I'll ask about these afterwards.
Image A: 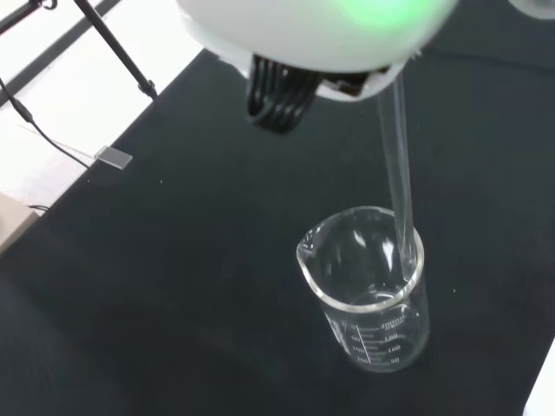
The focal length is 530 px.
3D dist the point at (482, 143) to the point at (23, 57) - 212.5 centimeters.
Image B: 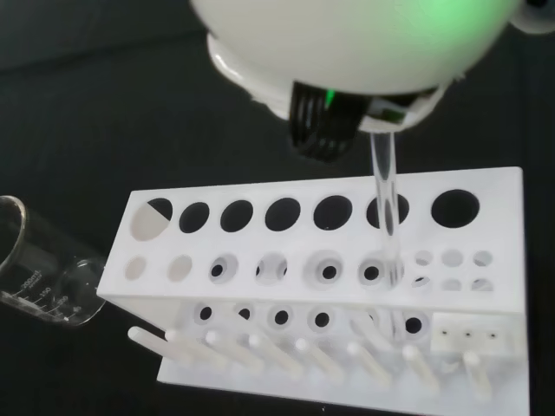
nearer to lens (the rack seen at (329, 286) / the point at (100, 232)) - The rack seen at (329, 286).
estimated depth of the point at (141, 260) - 32.1 centimeters.
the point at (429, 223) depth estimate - 25.6 centimeters.
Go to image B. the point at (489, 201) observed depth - 25.0 centimeters.
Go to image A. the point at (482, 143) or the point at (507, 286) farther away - The point at (482, 143).
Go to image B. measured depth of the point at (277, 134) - 45.0 centimeters.
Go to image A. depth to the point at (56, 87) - 200.5 centimeters.
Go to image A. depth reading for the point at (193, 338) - 41.8 centimeters.
